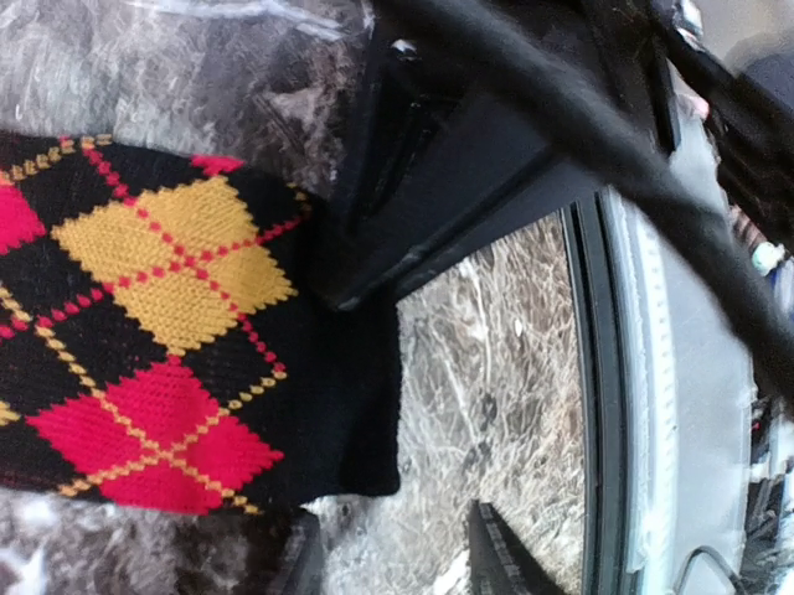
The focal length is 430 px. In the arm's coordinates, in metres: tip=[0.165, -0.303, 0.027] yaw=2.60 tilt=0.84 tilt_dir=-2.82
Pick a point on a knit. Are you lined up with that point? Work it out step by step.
Knit: at (178, 377)
Where the gripper would land if it went straight down: (361, 509)
Gap right in the picture ≈ -0.048 m
Gap up in the picture ≈ 0.035 m
Picture right, in the arm's axes = (cos(yaw), sin(yaw)) = (cos(2.60), sin(2.60)) = (-0.857, 0.516)
Picture up, in the arm's axes = (-sin(yaw), cos(yaw)) = (-0.516, -0.857)
Move = gap right · picture right + gap up · picture up = -0.048 · (-0.857, 0.516) + 0.035 · (-0.516, -0.857) = (0.023, -0.055) m
Goal = tip + move = (0.165, -0.303) + (0.023, -0.055) = (0.188, -0.358) m
Length of the move = √(0.023² + (-0.055)²) = 0.060 m
Lined up (within 0.02 m)? 0.060 ≥ 0.02, so no
